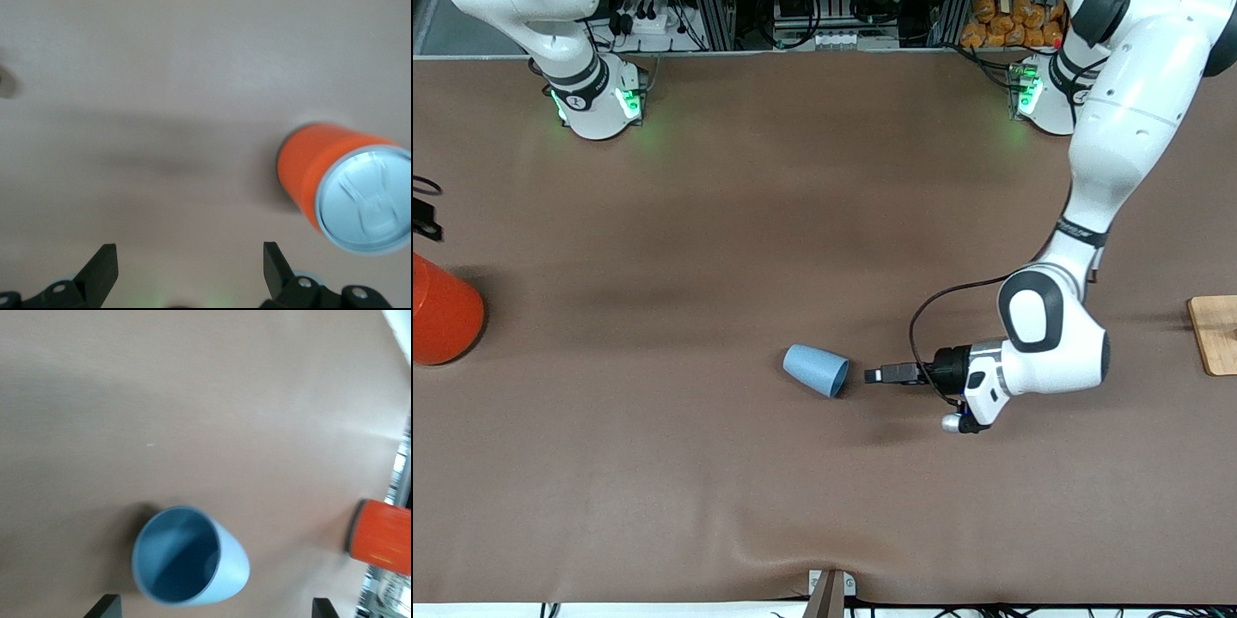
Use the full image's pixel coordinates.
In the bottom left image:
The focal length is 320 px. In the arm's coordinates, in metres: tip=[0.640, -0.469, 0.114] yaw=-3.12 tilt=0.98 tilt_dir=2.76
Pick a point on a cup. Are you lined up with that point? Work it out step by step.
Cup: pixel (190, 557)
Spot straight below the gripper: (86, 543)
Gap right in the image ≈ 0.086 m
Gap up in the image ≈ -0.058 m
Image right, in the arm's axes = (cos(yaw), sin(yaw)) = (cos(-3.12), sin(-3.12)) = (-1.000, -0.022)
Image up, in the arm's axes = (-sin(yaw), cos(yaw)) = (0.022, -1.000)
Move = gap right × image right + gap up × image up = 0.086 × (-1.000, -0.022) + (-0.058) × (0.022, -1.000) = (-0.087, 0.056) m
New position = tip + move = (0.640, -0.469) + (-0.087, 0.056) = (0.553, -0.413) m
Distance to move = √((-0.087)² + 0.056²) = 0.103 m
Lined up (within 0.02 m)? 0.103 ≥ 0.02, so no
